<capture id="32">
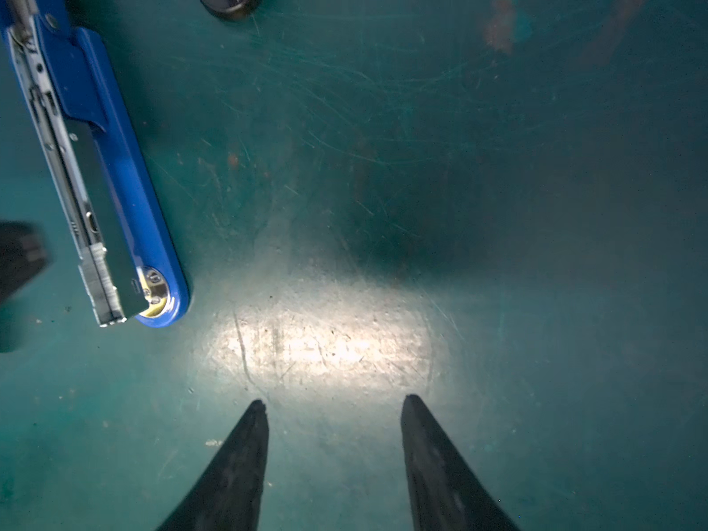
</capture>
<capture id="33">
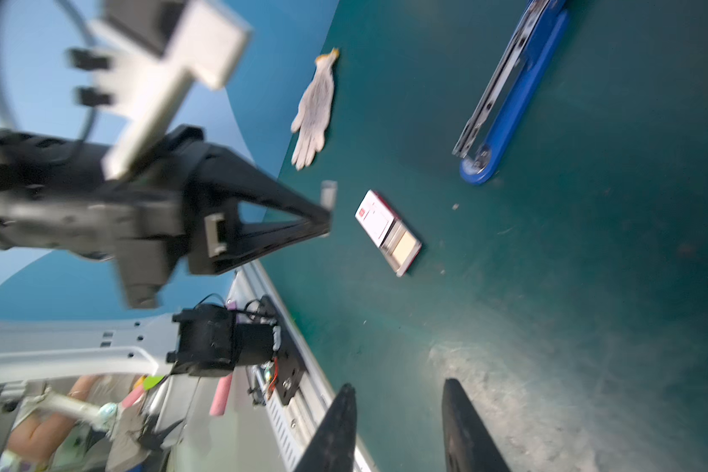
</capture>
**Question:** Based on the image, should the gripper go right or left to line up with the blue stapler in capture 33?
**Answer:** Right.

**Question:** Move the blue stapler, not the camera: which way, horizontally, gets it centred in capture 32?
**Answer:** Right.

